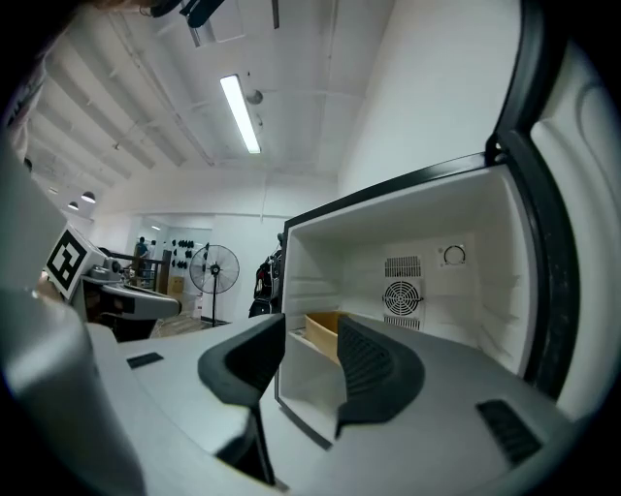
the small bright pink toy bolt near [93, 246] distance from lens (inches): no small bright pink toy bolt visible
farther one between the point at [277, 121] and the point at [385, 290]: point at [277, 121]
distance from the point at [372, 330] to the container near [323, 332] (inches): 6.6
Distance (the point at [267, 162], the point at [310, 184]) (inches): 39.6
